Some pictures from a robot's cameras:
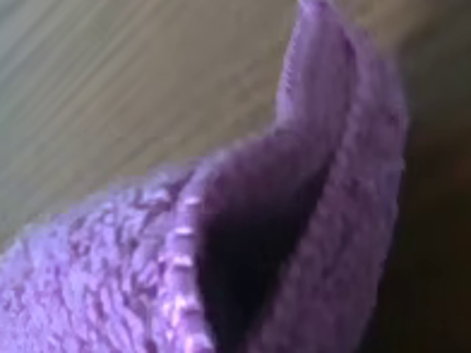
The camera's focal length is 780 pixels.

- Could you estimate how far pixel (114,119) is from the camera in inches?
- 7.5 in.
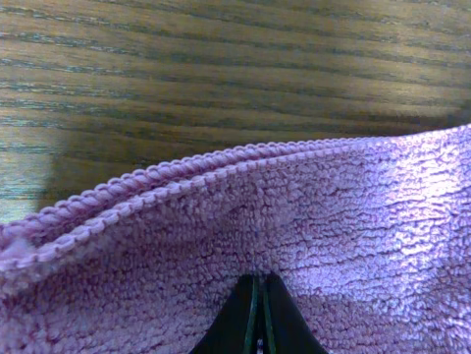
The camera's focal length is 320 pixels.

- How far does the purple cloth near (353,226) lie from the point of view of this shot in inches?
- 3.8 in.
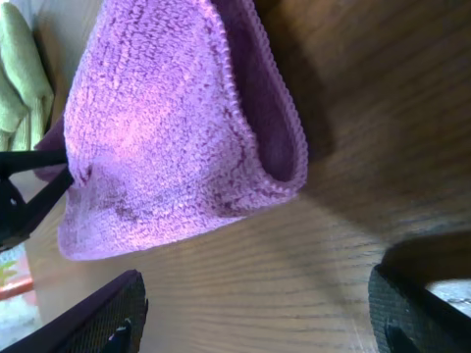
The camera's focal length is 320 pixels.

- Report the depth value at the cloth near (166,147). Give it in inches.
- 6.0 in.
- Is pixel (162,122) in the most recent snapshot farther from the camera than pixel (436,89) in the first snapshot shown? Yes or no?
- Yes.
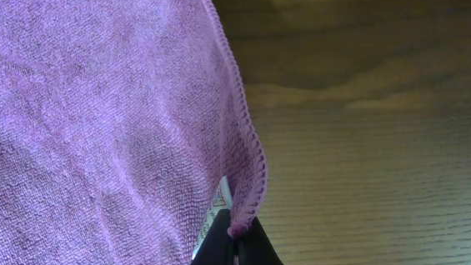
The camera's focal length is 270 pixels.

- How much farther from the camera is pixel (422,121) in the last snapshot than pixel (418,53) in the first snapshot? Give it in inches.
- 2.6 in.
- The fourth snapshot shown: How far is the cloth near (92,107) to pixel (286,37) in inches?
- 5.3 in.
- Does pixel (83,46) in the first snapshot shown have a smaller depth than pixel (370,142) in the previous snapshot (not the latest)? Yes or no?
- No.
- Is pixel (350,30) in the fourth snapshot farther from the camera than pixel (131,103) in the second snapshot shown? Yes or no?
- Yes.
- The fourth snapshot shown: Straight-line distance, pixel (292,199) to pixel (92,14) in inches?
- 7.0 in.
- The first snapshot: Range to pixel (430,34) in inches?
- 4.9 in.
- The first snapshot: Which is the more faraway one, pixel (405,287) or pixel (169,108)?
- Pixel (169,108).
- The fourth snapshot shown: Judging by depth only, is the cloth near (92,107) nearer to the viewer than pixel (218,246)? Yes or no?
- No.
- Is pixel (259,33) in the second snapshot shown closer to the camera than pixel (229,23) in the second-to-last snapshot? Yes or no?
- Yes.
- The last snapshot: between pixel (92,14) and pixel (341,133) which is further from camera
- Pixel (341,133).
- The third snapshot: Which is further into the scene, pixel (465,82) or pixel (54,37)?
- Pixel (54,37).
